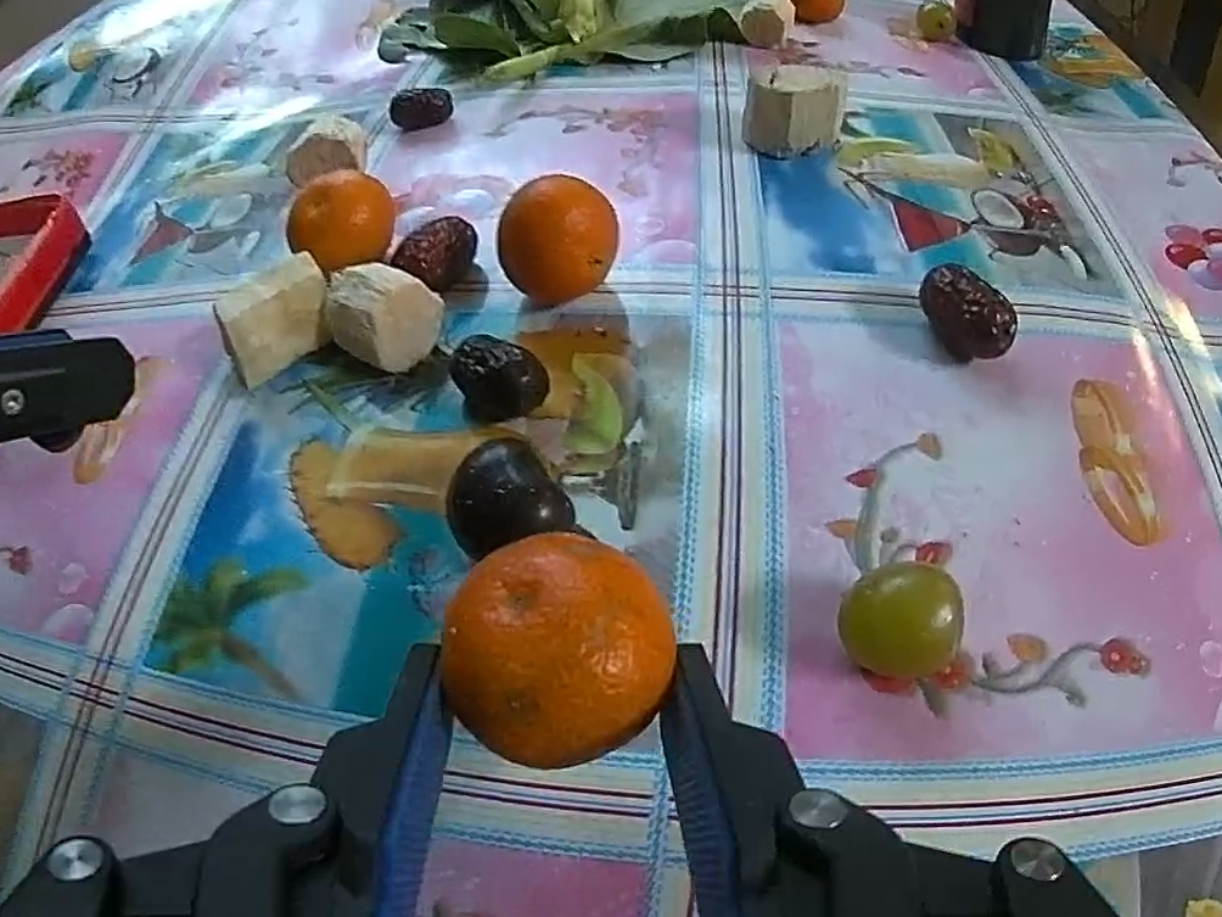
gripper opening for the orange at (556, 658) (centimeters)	3.6
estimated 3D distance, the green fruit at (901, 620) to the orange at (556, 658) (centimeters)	6.6
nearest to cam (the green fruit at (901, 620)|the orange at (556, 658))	orange
